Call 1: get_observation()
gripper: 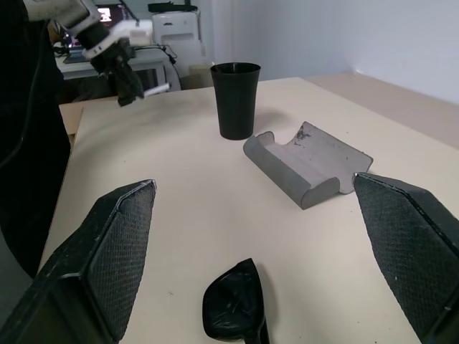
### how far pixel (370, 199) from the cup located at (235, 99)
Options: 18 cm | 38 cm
38 cm

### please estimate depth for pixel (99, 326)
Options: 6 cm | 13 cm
6 cm

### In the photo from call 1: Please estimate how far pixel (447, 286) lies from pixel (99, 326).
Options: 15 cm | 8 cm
8 cm

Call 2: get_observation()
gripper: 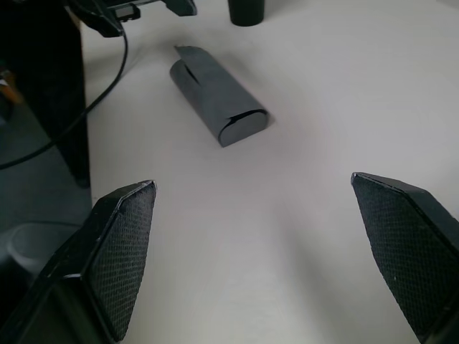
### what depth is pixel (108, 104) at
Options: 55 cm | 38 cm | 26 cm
38 cm

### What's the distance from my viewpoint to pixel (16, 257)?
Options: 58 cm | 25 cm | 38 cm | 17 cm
38 cm

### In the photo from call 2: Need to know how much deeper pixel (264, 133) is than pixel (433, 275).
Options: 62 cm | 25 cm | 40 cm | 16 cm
25 cm

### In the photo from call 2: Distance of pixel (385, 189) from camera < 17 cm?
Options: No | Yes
Yes

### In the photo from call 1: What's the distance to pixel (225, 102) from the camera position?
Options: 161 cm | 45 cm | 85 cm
45 cm

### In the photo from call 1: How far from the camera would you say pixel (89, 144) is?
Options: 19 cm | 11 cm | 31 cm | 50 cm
50 cm

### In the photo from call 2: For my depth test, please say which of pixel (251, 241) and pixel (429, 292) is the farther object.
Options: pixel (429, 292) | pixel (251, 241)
pixel (251, 241)

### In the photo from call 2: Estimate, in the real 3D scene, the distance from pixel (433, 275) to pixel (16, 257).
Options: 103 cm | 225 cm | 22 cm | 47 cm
47 cm

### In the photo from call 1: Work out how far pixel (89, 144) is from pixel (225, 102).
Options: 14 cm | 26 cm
26 cm

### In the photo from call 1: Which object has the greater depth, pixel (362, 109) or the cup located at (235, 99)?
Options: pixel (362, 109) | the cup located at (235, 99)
pixel (362, 109)

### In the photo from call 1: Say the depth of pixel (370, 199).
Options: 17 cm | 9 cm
9 cm

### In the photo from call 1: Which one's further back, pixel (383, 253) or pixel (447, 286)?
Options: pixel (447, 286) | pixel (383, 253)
pixel (383, 253)

